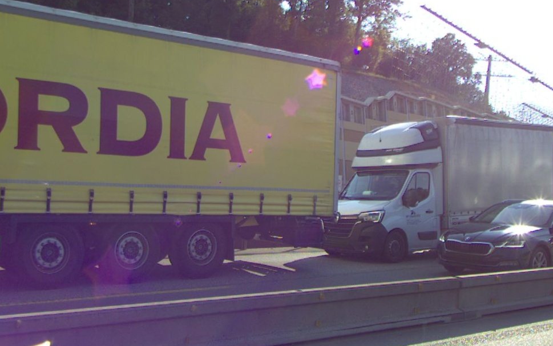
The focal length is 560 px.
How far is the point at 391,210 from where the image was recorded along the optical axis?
1296cm

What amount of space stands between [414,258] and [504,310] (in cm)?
537

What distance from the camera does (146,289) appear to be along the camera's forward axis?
806 centimetres

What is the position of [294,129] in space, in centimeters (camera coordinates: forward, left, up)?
(1079, -33, 78)

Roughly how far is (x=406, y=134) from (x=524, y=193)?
4.73m

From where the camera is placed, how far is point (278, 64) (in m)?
10.6

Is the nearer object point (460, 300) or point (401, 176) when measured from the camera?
point (460, 300)

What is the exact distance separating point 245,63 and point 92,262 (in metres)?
4.60

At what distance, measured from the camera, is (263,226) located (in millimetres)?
12480

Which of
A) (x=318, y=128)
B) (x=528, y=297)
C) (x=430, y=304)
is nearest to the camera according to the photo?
(x=430, y=304)

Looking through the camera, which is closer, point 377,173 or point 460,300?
point 460,300

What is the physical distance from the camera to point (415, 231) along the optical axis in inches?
530

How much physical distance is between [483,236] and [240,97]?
5.06m

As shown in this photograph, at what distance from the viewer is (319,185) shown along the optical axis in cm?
1122

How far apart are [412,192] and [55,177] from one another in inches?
327

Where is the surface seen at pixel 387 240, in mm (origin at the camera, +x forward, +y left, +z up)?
(12965, -2439, -1467)

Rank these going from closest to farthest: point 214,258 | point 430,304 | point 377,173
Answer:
point 430,304, point 214,258, point 377,173

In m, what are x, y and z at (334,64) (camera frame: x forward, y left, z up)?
(11.56, -1.12, 2.09)

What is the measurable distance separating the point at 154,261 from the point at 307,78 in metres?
4.51

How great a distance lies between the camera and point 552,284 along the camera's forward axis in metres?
8.75

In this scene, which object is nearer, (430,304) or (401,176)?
(430,304)

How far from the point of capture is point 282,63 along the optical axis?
10630mm

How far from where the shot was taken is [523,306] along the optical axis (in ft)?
25.7
